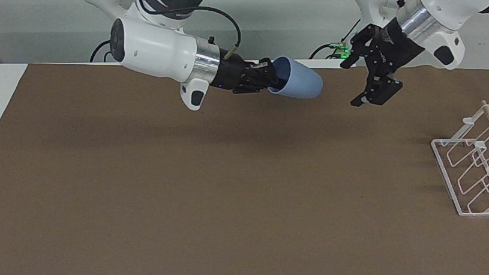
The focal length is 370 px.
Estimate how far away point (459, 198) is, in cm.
96.5
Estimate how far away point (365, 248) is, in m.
0.889
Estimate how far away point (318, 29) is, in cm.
191.1
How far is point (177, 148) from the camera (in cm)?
104.4
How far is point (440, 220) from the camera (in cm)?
93.0
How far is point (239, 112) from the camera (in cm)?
113.0
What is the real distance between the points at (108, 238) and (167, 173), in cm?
21.7
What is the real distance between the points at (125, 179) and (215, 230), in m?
0.287
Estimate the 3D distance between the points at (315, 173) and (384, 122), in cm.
28.3
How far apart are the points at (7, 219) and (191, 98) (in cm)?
60.7
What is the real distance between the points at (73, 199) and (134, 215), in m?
0.167
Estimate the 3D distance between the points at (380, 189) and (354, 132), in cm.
19.2
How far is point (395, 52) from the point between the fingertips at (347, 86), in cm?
13.9
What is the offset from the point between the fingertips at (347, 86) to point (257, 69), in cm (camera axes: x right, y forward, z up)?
-18.0, -1.8, 3.1
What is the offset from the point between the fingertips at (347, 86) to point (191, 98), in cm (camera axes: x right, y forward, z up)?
-30.3, -4.7, -2.9
